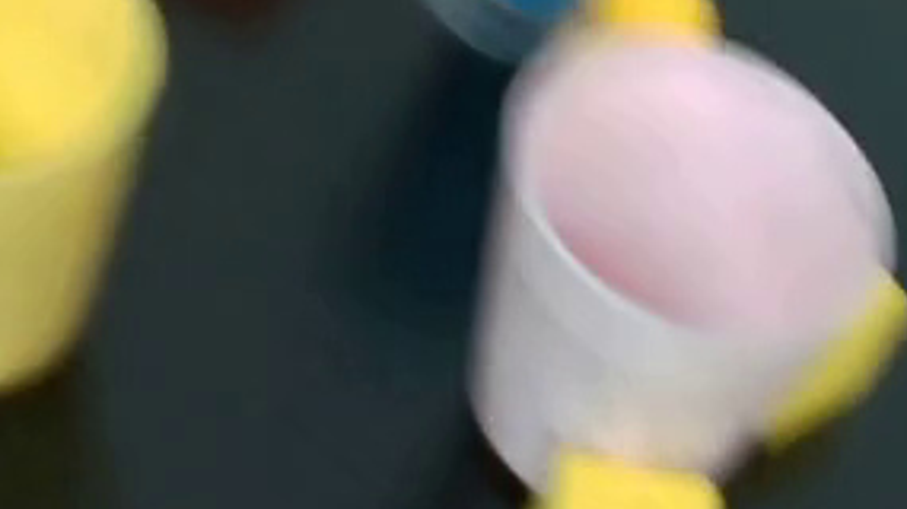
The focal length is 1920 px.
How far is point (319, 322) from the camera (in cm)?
44.8
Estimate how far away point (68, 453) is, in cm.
40.8
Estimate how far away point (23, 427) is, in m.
0.409
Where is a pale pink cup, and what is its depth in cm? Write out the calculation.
Position in the image: (692, 233)
Endpoints: (677, 464), (691, 48)
Apparent span = √((691 − 677)² + (464 − 48)²) = 416 px
True span ≈ 9.0 cm
Depth = focal length × true span ÷ apparent span = 1920 × 9.0 ÷ 416 = 41.5 cm
